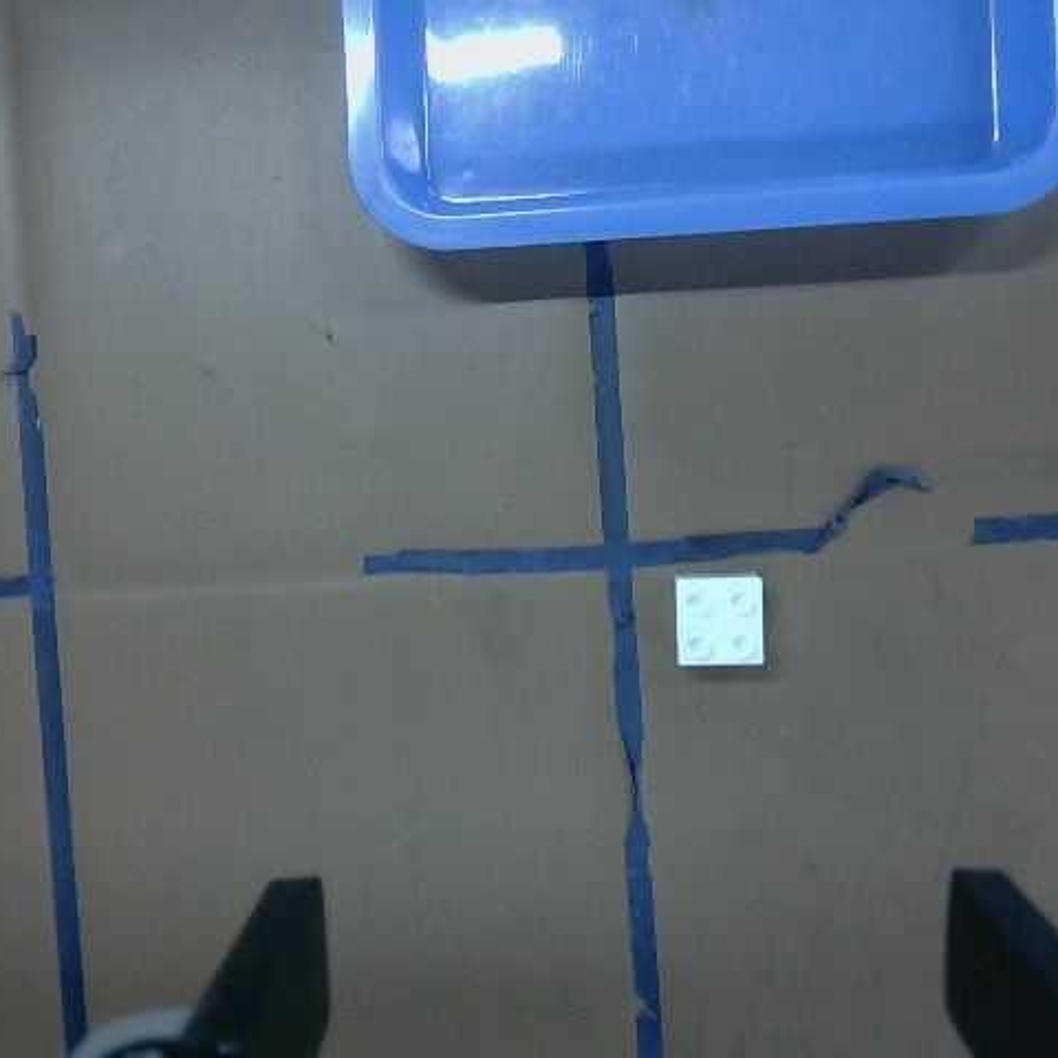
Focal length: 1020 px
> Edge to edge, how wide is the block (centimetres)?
3.2
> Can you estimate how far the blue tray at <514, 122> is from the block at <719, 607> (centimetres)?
20.5
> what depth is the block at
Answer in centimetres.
37.8
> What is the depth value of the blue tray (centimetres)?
40.0
